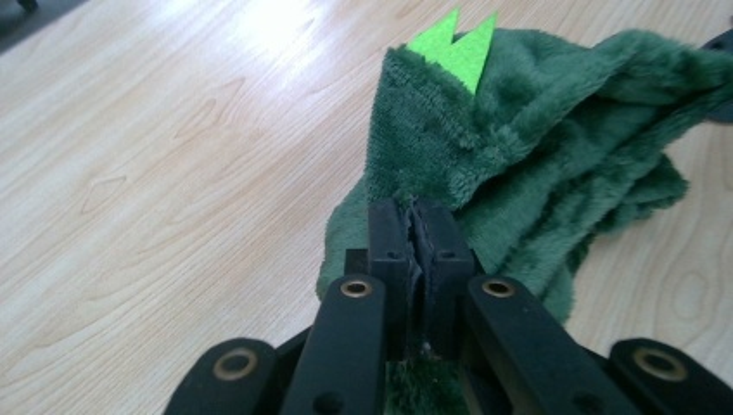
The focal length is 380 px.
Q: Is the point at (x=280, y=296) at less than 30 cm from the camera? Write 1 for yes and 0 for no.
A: 1
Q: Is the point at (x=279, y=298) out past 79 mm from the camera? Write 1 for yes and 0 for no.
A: 1
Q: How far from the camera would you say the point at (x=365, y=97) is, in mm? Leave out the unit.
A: 239
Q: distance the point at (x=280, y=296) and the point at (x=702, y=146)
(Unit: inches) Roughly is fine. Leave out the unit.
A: 9
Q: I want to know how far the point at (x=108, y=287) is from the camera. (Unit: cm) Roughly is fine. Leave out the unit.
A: 19
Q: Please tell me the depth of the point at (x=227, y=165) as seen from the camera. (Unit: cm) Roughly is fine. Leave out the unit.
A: 22
